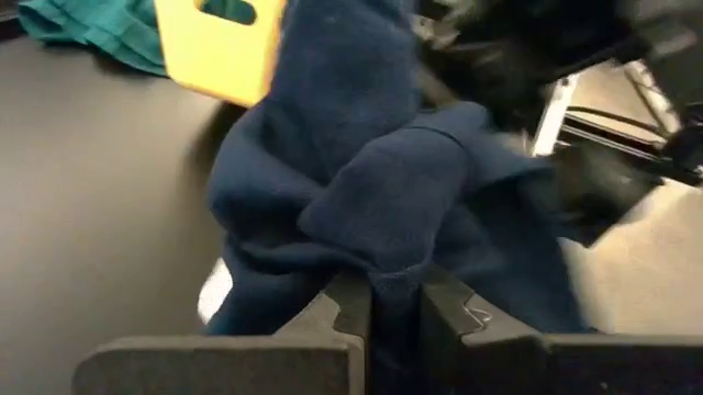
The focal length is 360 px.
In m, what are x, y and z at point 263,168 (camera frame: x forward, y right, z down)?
(0.103, -0.027, -0.010)

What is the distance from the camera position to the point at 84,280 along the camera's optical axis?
0.266m

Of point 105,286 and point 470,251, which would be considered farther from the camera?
point 105,286

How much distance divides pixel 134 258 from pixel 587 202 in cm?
31.6

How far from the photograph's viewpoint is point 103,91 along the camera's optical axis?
1.419 ft

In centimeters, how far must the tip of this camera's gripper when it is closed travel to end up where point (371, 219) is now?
2.5

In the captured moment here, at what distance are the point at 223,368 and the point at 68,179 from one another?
39.1 centimetres

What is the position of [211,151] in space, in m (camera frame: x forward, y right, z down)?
(0.396, -0.160, -0.055)

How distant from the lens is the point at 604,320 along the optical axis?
1.162 feet

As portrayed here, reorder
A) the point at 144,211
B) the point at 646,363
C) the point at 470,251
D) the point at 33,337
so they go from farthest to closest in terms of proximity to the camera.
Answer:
the point at 144,211, the point at 33,337, the point at 470,251, the point at 646,363

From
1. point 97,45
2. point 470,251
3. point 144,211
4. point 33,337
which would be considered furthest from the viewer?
point 97,45

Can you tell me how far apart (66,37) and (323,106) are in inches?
21.91

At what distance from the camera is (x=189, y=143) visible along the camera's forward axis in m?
0.400

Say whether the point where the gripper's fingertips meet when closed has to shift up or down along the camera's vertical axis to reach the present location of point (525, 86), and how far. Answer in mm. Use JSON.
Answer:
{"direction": "up", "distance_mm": 72}

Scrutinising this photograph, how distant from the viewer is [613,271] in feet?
1.337

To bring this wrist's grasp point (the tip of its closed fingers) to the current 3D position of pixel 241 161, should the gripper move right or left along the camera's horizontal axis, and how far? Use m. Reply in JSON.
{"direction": "left", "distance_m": 0.044}

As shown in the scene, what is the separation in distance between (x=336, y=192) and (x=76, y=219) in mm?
314

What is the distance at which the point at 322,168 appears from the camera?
10.7 centimetres

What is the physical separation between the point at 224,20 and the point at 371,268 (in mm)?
335

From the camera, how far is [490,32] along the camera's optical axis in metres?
0.161

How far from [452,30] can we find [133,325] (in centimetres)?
27.9

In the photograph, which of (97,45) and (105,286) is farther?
(97,45)

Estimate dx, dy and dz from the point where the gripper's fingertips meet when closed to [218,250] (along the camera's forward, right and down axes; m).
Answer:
(0.200, -0.129, 0.024)

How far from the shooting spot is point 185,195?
34.5 cm

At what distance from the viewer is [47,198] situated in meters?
0.310

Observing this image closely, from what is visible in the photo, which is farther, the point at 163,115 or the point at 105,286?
the point at 163,115

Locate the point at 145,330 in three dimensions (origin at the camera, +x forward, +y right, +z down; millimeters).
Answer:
(250, -149, 92)
